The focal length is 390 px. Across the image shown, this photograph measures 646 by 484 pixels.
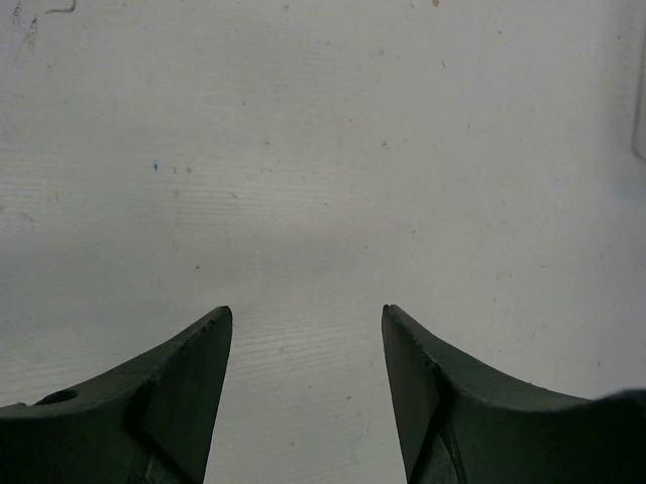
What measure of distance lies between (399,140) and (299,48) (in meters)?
0.096

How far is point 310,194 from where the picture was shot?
26.8 cm

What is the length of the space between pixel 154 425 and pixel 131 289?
0.541 ft

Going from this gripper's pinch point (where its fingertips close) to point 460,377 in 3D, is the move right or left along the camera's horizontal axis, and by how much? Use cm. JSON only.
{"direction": "right", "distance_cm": 3.5}

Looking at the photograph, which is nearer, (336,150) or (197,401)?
(197,401)

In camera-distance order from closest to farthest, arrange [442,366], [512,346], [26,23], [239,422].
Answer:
1. [442,366]
2. [26,23]
3. [239,422]
4. [512,346]

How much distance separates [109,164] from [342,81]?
0.525ft

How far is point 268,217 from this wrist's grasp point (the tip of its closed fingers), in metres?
0.120

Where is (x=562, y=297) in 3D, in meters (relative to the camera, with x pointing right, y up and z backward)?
(0.232, -0.052, -0.388)

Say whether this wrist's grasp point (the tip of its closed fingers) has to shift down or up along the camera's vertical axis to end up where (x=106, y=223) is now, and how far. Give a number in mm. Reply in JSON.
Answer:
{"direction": "up", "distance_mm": 37}

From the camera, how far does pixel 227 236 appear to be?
9.67 inches

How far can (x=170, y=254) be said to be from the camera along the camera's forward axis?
232 mm

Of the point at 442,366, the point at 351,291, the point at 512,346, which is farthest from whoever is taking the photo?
the point at 512,346

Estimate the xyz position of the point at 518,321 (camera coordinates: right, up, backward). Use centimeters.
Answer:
(17.4, -7.0, -36.2)

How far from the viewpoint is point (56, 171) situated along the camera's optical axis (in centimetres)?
20.6

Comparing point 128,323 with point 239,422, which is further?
point 239,422

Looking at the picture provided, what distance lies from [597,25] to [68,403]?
51.6cm

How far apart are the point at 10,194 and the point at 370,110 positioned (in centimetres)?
22.3

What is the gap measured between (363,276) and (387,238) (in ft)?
0.113

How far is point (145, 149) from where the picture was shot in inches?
8.80

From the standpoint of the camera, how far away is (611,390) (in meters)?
0.431

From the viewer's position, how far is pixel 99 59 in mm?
212

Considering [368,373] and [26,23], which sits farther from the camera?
[368,373]

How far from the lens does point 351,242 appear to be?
0.929 ft

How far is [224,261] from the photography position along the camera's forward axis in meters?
0.245

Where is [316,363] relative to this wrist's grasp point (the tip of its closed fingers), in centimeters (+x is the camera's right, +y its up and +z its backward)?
(-0.1, -5.8, -12.7)

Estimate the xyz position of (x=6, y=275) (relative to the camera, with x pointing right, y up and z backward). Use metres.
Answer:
(-0.165, -0.016, -0.199)
